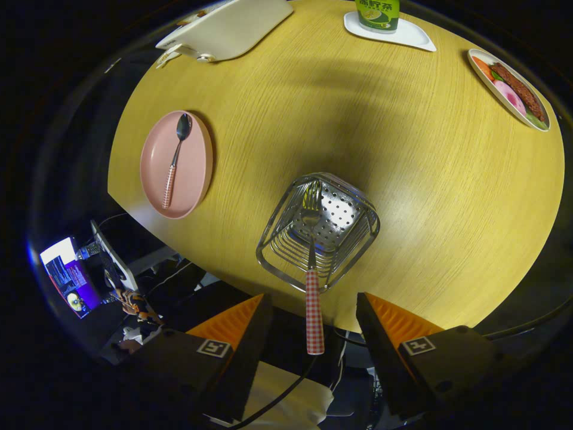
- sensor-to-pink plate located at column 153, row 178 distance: 0.337 m.
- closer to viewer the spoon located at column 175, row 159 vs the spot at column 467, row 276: The spot at column 467, row 276.
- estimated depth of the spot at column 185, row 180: 0.313 m.
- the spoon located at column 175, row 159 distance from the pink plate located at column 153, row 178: 0.091 m.
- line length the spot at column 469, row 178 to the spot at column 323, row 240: 0.221 m.
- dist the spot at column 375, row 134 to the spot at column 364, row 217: 0.118 m.
